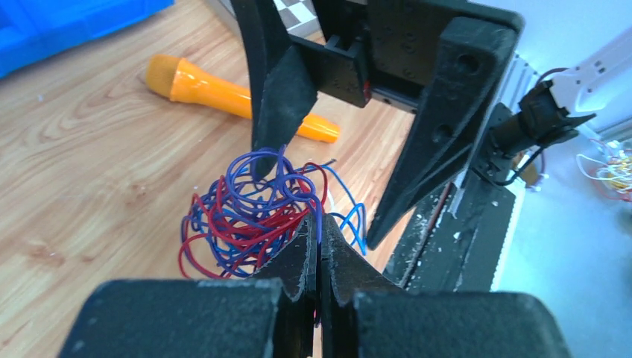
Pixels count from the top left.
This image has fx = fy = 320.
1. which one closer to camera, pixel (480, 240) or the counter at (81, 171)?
the counter at (81, 171)
